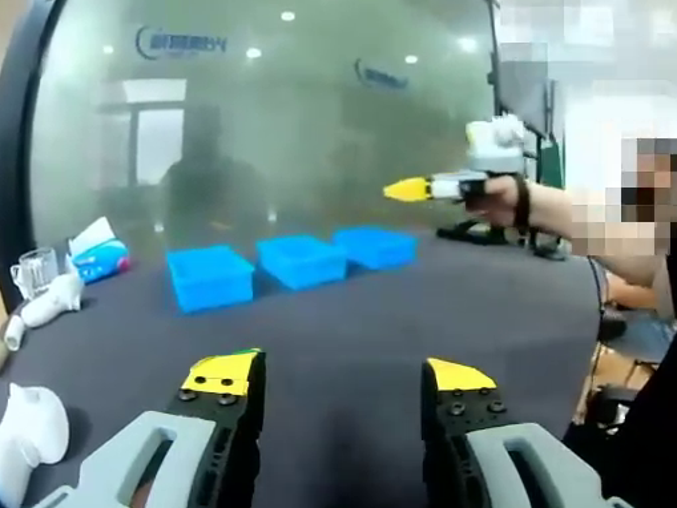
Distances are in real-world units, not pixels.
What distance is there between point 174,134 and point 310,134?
1.188ft

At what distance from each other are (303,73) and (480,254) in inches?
26.67

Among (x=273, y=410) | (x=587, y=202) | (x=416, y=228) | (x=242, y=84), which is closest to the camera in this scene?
(x=273, y=410)

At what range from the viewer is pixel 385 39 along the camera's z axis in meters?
0.761

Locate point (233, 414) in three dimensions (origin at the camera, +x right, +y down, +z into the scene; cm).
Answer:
(-3.0, 4.6, 6.8)

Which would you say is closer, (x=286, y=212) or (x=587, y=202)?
(x=587, y=202)

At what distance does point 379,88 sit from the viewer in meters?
0.804

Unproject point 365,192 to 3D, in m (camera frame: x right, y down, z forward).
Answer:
(0.083, -0.193, 0.868)

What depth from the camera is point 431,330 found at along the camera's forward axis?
0.329 metres

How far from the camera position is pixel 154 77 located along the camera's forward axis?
457mm

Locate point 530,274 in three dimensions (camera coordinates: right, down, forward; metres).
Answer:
(0.407, 0.049, 0.502)

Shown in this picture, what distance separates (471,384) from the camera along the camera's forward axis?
0.082m

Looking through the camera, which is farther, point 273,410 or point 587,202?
point 587,202

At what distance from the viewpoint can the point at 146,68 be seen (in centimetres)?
43.7

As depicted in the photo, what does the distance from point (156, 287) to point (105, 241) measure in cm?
16.7

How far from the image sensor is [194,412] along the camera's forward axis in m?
0.065

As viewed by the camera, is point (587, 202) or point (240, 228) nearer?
point (587, 202)

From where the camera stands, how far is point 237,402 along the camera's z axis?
0.073 metres

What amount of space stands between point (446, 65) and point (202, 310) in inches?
48.76

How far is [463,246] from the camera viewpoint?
74.6 centimetres

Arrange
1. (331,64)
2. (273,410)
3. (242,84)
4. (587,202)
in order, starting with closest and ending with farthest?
(273,410)
(587,202)
(242,84)
(331,64)

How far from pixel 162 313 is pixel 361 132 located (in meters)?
0.726

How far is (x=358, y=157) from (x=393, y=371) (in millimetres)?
700
